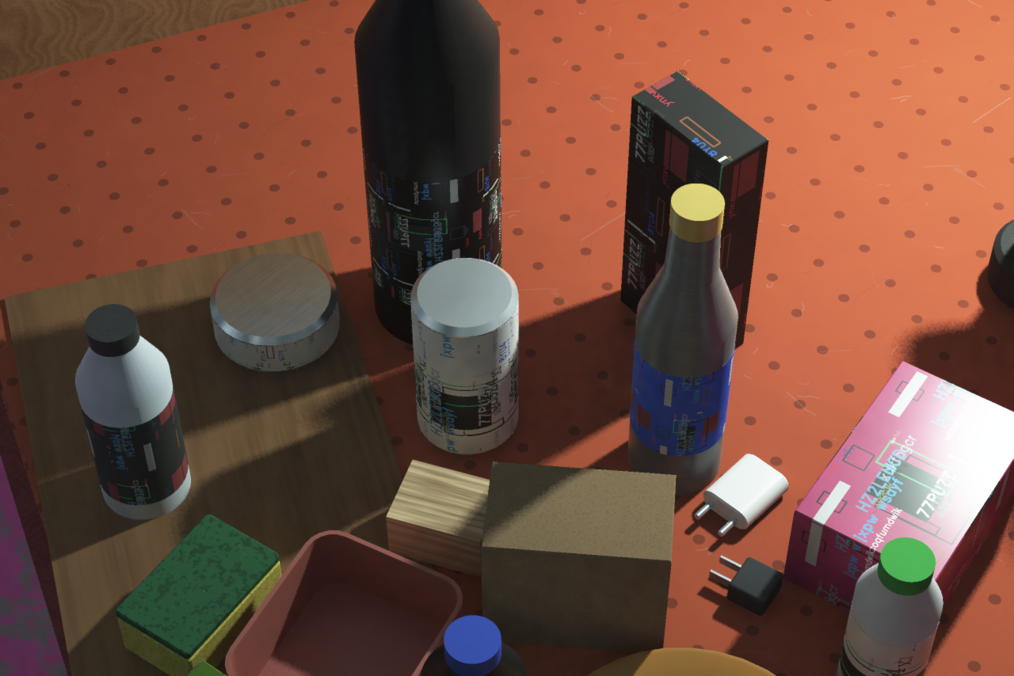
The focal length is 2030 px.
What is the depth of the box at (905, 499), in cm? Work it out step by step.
True size ~ 15.7 cm
Edges: (838, 607), (973, 394)
Apparent size = sqrt((973 - 838)**2 + (607 - 394)**2) = 252 px
Depth = focal length * true size / apparent size = 2030 * 15.7 / 252 = 126.5 cm
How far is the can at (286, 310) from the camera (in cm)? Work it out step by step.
True size ~ 8.4 cm
Edges: (212, 322), (337, 303)
Apparent size = sqrt((337 - 212)**2 + (322 - 303)**2) = 126 px
Depth = focal length * true size / apparent size = 2030 * 8.4 / 126 = 135.3 cm
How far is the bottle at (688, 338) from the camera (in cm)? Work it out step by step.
True size ~ 5.8 cm
Edges: (636, 333), (734, 344)
Apparent size = sqrt((734 - 636)**2 + (344 - 333)**2) = 99 px
Depth = focal length * true size / apparent size = 2030 * 5.8 / 99 = 118.9 cm
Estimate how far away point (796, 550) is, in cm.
121.6
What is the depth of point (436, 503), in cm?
123.4
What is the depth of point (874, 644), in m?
1.13
